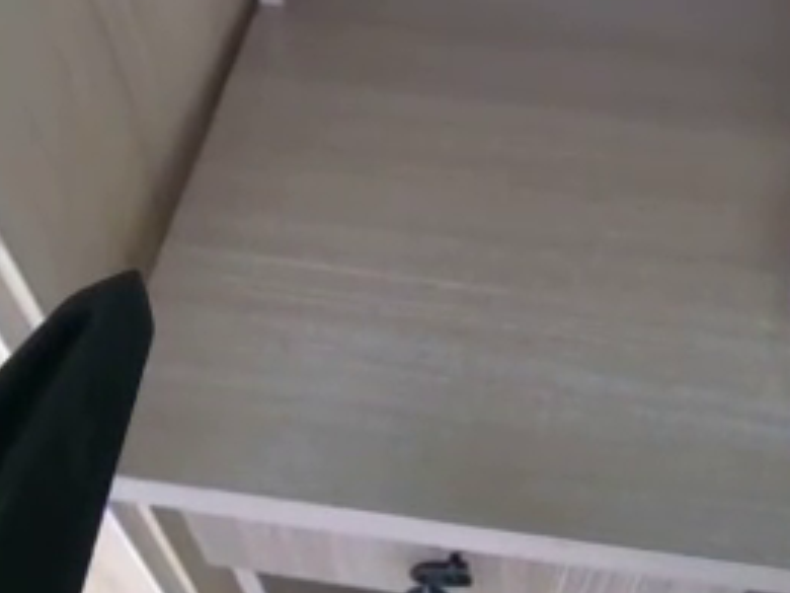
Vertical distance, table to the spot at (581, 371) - 0 centimeters
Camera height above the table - 41 centimeters
